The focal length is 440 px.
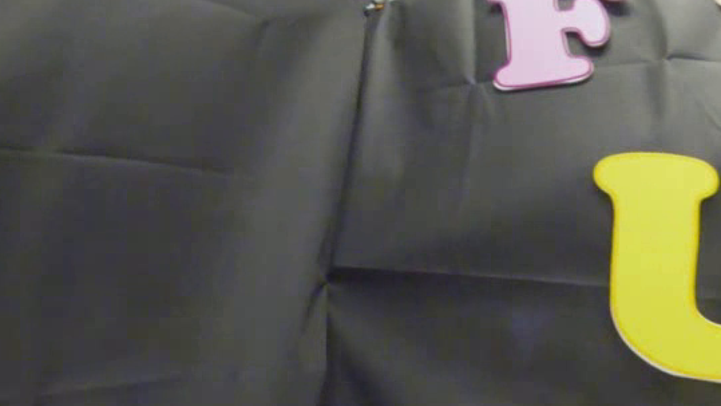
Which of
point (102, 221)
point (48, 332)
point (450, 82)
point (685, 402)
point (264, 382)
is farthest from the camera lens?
point (450, 82)

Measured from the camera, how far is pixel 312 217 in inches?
33.36

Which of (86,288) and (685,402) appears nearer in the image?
(685,402)

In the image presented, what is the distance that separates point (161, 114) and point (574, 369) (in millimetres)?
827

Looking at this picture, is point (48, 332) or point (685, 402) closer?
point (685, 402)

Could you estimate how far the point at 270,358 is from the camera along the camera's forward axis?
0.724 metres

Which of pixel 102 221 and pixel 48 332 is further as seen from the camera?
pixel 102 221

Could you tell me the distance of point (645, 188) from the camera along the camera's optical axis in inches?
20.79

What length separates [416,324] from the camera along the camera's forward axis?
73.6 cm

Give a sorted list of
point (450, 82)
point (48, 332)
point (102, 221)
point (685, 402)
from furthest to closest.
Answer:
point (450, 82)
point (102, 221)
point (48, 332)
point (685, 402)

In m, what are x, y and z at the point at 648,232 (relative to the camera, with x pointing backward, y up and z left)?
(-0.512, -0.018, -0.406)

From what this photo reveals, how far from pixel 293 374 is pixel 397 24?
94.3 centimetres

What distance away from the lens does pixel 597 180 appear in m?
0.585

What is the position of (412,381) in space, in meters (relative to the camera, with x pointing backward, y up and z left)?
(-0.706, -0.362, -0.097)

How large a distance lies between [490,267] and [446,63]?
0.495 m

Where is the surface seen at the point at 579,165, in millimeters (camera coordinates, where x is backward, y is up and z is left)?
(-617, 87, -341)

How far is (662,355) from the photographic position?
44.9 cm

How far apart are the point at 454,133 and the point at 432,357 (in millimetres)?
473

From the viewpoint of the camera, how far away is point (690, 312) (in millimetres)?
441

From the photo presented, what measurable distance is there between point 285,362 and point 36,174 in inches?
23.40

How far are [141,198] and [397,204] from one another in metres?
0.475

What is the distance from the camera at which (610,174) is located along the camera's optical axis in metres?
0.569

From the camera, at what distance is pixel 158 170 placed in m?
0.676
